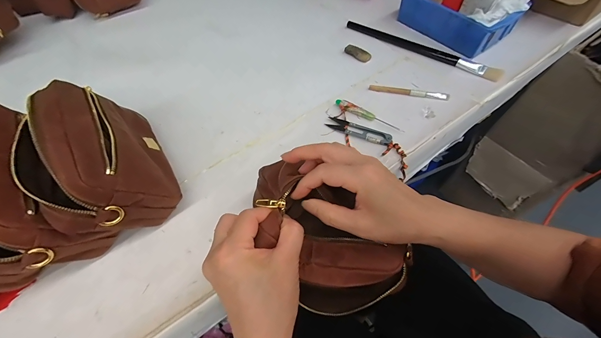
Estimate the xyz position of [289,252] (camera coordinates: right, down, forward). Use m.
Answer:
(-0.010, 0.072, 0.238)

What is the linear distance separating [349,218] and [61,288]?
33.9 centimetres

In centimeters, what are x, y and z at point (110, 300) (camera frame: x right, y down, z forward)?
(-21.1, 14.6, 30.9)

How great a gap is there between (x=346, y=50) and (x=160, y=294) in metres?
0.501

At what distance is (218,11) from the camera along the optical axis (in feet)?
2.139

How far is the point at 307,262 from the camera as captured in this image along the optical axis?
10.78 inches

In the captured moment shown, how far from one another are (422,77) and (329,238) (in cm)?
36.2

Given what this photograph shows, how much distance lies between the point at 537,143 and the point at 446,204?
0.743 meters

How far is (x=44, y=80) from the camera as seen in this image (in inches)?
21.34

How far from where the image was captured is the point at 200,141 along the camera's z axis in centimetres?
43.2

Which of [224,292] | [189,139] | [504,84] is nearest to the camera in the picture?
[224,292]

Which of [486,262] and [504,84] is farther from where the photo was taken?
[504,84]

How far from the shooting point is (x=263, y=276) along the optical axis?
0.710 feet

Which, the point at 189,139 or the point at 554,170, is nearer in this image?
the point at 189,139

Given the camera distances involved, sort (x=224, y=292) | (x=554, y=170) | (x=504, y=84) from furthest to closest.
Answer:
(x=554, y=170) → (x=504, y=84) → (x=224, y=292)

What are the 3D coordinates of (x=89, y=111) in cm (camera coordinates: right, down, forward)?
(-23.3, -6.3, 30.7)

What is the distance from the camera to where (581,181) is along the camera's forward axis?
77.8 cm

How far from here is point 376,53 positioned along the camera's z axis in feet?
1.718

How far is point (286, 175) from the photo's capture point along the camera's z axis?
0.949ft

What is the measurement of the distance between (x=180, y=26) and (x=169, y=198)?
465 millimetres

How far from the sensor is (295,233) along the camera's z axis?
250 mm

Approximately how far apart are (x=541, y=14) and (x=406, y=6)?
304 millimetres

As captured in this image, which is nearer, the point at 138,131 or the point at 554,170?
the point at 138,131
